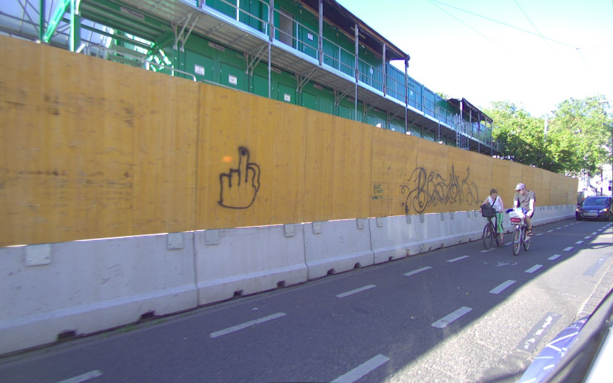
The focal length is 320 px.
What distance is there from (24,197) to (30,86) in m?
1.10

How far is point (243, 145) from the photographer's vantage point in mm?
4889

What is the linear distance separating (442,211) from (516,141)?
33.8m

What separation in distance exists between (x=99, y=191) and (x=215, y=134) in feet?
5.34

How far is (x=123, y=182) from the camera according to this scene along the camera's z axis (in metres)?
3.86

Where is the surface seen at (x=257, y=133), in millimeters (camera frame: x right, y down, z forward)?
(-722, -829, 5041)

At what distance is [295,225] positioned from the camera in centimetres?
561

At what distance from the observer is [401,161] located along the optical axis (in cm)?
787

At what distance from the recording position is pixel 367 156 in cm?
695

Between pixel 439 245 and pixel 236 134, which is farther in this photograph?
pixel 439 245

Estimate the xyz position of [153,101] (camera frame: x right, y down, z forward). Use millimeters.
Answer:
(-1905, -1068, 4050)

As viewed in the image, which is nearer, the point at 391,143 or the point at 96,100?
the point at 96,100

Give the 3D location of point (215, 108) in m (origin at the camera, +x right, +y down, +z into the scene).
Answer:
(-1.25, -1.11, 4.58)

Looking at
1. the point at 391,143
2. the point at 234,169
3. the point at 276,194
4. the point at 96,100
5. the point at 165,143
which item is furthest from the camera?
the point at 391,143

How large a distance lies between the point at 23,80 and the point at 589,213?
2752cm

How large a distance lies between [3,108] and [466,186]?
11375 mm

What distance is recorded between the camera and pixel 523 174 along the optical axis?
1487cm

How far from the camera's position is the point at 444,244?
9.34m

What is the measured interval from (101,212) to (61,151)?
0.76 m

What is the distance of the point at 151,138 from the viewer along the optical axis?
160 inches

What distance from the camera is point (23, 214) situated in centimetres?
326

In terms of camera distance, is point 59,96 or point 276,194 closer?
point 59,96

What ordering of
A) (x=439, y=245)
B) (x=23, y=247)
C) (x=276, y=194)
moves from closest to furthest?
(x=23, y=247) < (x=276, y=194) < (x=439, y=245)
